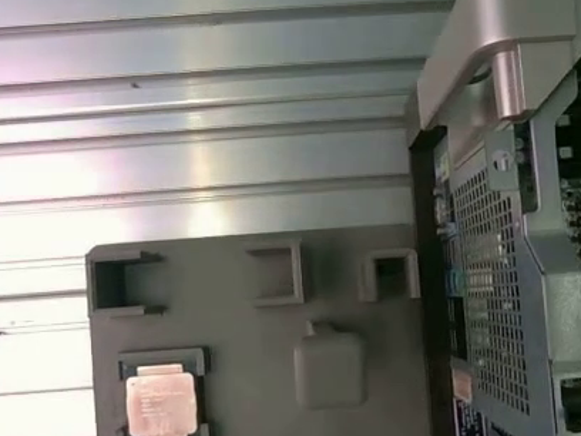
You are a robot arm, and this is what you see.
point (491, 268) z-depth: 26 cm
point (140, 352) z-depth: 35 cm
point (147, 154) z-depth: 39 cm
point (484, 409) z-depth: 28 cm
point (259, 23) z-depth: 40 cm
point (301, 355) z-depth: 23 cm
